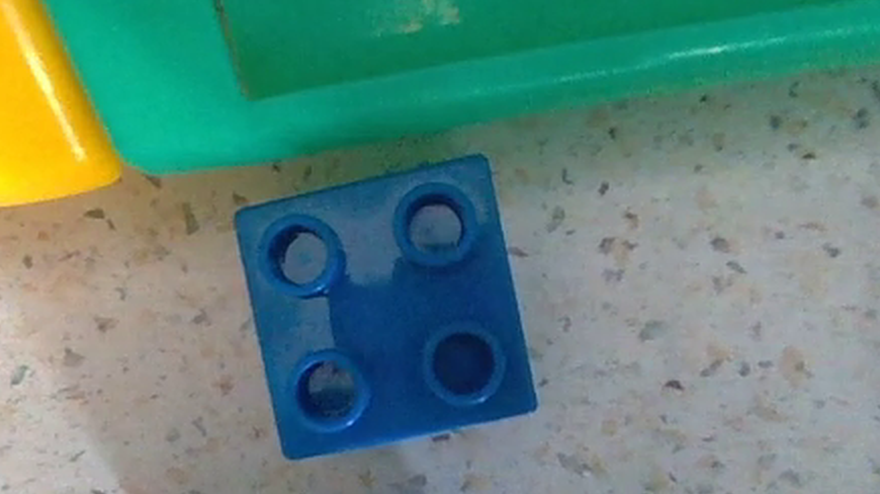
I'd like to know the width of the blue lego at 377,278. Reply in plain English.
Maybe 3.0 cm.
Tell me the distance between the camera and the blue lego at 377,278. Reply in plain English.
It's about 9.4 cm away.
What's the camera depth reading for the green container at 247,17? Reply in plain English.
It's about 7.4 cm away.
